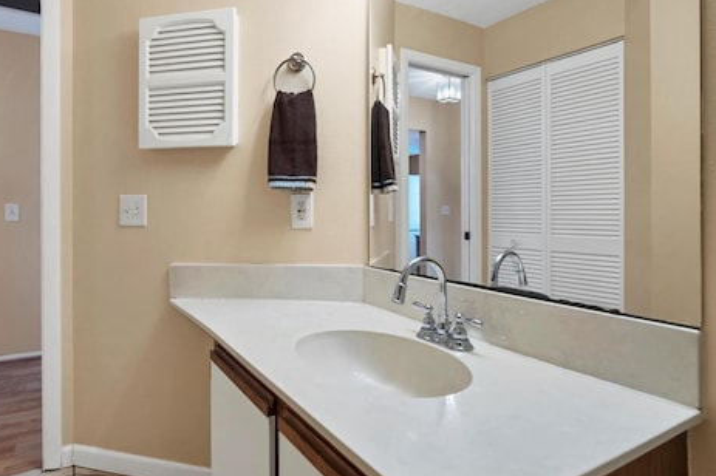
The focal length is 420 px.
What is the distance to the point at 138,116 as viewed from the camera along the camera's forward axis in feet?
5.07

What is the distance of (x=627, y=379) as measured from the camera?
87 cm

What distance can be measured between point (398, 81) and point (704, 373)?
107 cm

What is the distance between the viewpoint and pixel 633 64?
86 cm

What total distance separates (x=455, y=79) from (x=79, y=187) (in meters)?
1.50

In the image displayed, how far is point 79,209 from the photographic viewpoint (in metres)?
1.65

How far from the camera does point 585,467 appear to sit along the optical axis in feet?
1.99

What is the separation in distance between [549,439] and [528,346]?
37 cm

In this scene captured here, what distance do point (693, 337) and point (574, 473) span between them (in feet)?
1.24

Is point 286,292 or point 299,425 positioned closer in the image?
point 299,425

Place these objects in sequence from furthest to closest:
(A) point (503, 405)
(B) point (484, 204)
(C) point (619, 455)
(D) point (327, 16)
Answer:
(D) point (327, 16) → (B) point (484, 204) → (A) point (503, 405) → (C) point (619, 455)

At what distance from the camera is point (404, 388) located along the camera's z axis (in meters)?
1.13

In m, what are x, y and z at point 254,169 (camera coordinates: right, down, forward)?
(-0.39, -0.26, 1.53)

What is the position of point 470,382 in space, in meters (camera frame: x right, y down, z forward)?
(0.23, 0.29, 0.92)

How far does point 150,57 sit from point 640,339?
5.43 ft

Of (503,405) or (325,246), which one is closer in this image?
(503,405)

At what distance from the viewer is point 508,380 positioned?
0.89 m

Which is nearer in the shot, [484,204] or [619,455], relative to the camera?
[619,455]

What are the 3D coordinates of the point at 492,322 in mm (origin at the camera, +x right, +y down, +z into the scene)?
(328, 203, 1106)

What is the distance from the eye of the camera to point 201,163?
1.55 meters

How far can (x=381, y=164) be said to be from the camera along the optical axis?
1.47 metres

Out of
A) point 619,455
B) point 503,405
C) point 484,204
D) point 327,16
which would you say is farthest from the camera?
point 327,16

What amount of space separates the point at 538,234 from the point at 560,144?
219 mm
